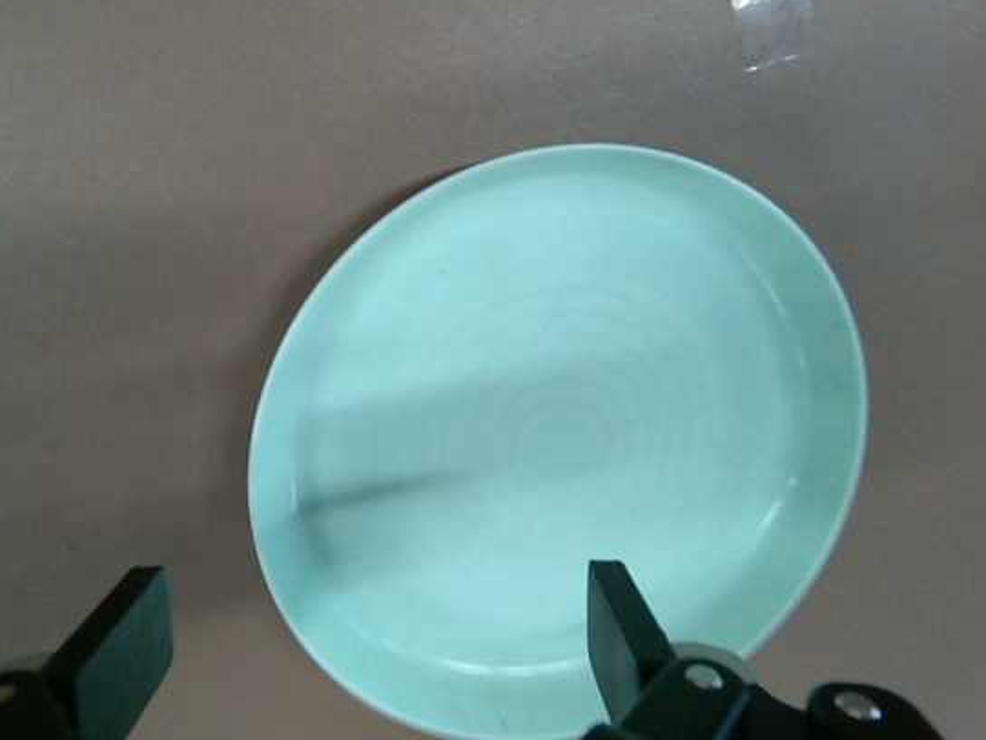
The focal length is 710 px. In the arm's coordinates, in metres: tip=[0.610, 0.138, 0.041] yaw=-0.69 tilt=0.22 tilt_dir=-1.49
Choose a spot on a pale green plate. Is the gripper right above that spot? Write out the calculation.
Pale green plate: pixel (585, 356)
Spot straight below the gripper: (367, 483)
Error right in the image ≈ 0.067 m
Error up in the image ≈ 0.035 m
Image right, in the arm's axes = (cos(yaw), sin(yaw)) = (cos(-0.69), sin(-0.69)) = (0.771, -0.637)
Image up, in the arm's axes = (-sin(yaw), cos(yaw)) = (0.637, 0.771)
Move = error right × image right + error up × image up = 0.067 × (0.771, -0.637) + 0.035 × (0.637, 0.771) = (0.074, -0.016) m
Target = tip + move = (0.610, 0.138) + (0.074, -0.016) = (0.684, 0.122) m
Distance to move = √(0.074² + (-0.016)²) = 0.076 m
Lined up (within 0.02 m)? 0.076 ≥ 0.02, so no
